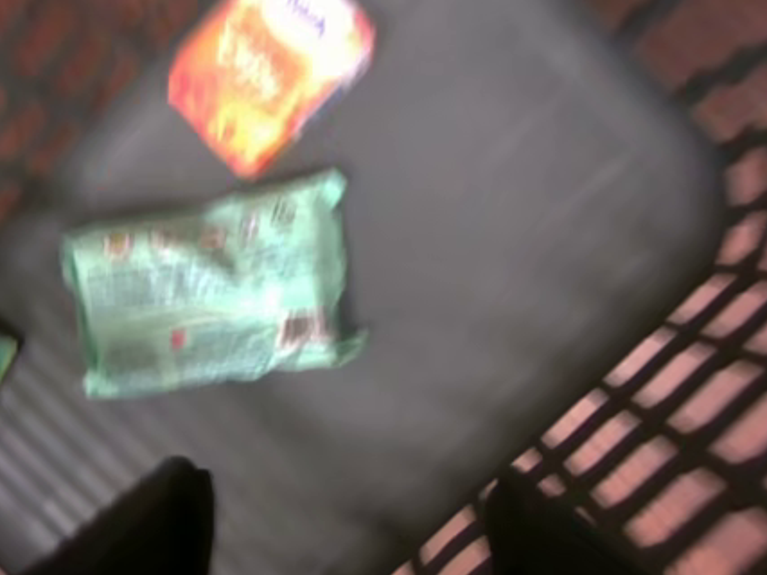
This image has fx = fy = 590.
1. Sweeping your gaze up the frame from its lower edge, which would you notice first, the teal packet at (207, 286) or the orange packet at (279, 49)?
the teal packet
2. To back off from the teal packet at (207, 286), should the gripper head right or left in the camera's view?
right
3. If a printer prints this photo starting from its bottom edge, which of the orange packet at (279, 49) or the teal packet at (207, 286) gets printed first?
the teal packet
